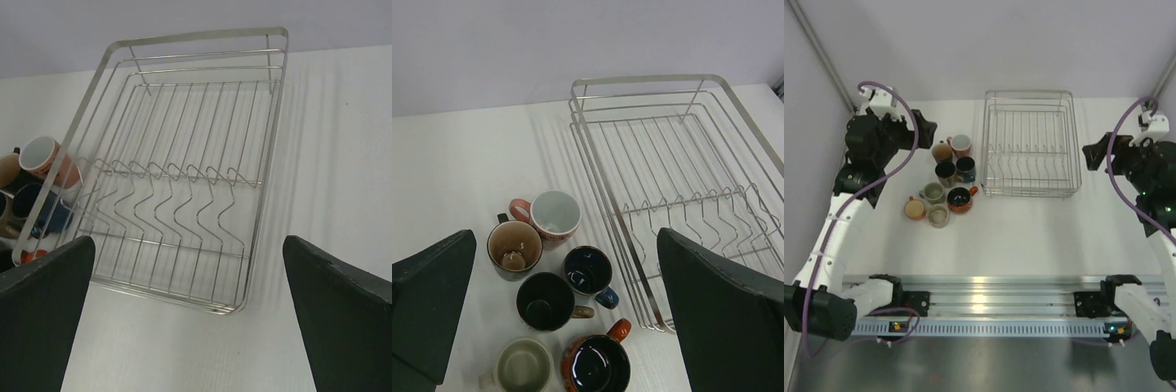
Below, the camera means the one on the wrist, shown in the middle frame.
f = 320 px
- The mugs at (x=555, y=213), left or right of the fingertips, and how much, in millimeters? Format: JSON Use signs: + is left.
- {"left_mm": 13}
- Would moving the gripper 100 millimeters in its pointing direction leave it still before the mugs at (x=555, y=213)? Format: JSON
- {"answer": true}
